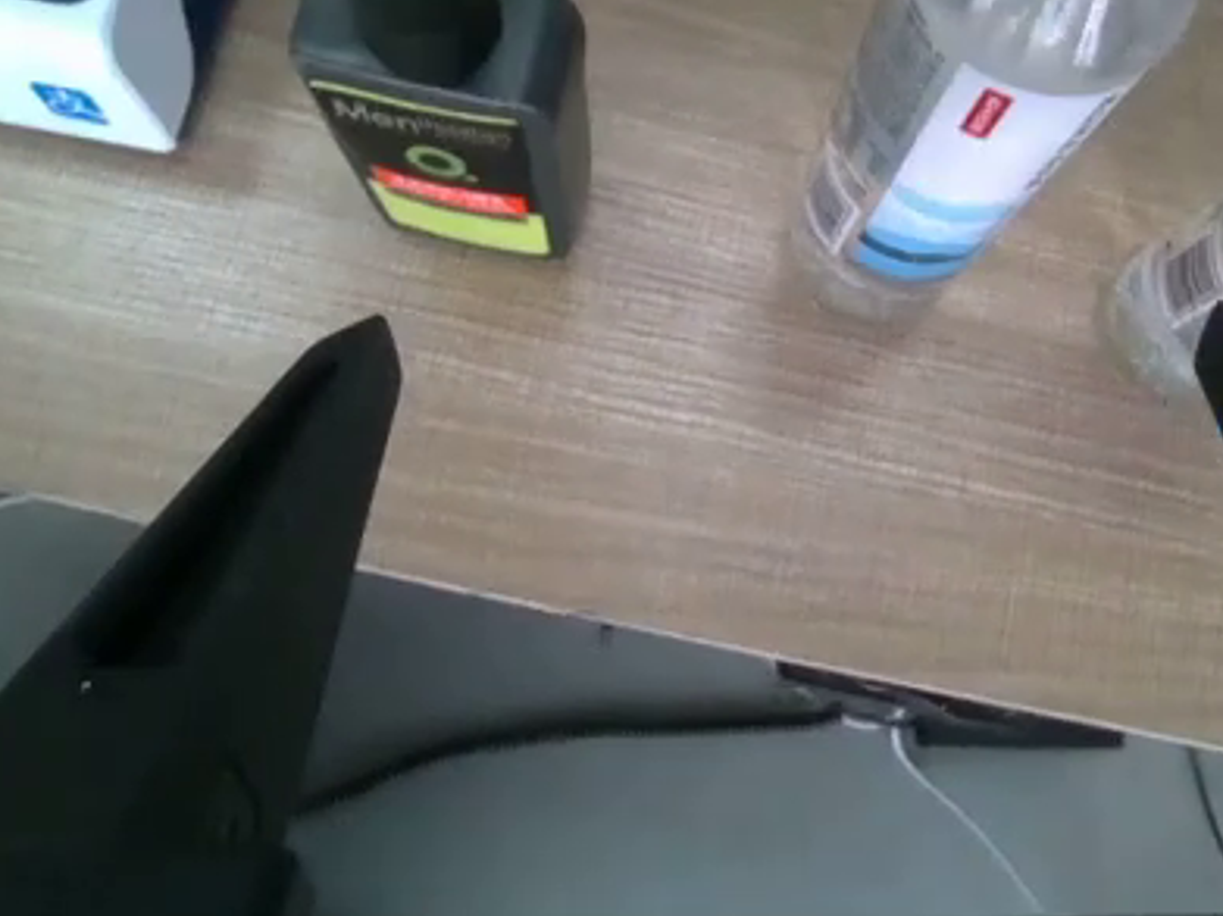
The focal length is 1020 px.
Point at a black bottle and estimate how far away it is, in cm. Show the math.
Position in the image: (436, 35)
Opposite edges: (308, 82), (580, 24)
Size in the image = sqrt((580 - 308)**2 + (82 - 24)**2) = 278 px
Physical size ~ 6.5 cm
Depth = focal length * physical size / size in the image = 1020 * 6.5 / 278 = 23.8 cm
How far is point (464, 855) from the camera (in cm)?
100.6
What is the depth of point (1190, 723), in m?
0.321
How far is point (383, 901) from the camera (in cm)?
99.2
